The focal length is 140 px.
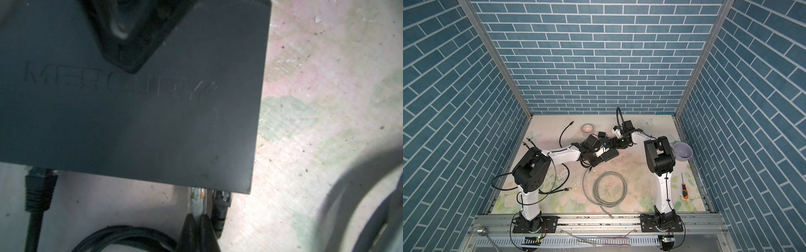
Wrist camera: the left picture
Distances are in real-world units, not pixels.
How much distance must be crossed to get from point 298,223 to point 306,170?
3.7 centimetres

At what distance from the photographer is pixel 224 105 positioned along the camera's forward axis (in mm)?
86

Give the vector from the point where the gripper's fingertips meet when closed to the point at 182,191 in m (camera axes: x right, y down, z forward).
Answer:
(-0.010, -0.013, 0.009)

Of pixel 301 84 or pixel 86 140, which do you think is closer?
pixel 86 140

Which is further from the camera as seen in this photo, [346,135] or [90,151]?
[346,135]

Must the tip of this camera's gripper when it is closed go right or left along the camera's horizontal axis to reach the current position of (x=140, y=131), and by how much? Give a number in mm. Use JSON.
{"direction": "left", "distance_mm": 33}

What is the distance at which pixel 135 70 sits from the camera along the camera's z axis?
0.261 feet

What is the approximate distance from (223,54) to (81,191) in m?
0.134

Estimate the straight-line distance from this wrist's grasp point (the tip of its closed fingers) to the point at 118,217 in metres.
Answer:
0.059

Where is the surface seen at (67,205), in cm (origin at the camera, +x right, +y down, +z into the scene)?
(-9.7, 4.9, 10.6)

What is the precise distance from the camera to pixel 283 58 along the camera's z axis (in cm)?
10.5

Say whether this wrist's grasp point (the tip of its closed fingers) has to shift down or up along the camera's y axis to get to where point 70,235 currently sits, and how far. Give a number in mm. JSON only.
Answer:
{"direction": "down", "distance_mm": 19}

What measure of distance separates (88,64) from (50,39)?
2.8 cm

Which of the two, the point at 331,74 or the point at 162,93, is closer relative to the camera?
the point at 162,93

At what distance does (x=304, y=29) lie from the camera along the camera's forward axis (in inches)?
4.12

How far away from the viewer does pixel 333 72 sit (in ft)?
0.342

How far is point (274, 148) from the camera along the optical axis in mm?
105

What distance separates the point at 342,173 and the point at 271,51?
3.88 inches

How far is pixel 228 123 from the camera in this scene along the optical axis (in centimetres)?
8.5

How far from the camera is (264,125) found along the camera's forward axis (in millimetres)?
105

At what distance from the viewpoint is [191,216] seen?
0.289 ft

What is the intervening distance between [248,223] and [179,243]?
59 mm

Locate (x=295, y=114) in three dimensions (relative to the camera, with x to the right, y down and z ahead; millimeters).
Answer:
(73, -14, 105)

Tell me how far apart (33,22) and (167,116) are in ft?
0.318

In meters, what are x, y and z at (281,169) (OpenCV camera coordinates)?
(0.062, 0.023, 0.104)
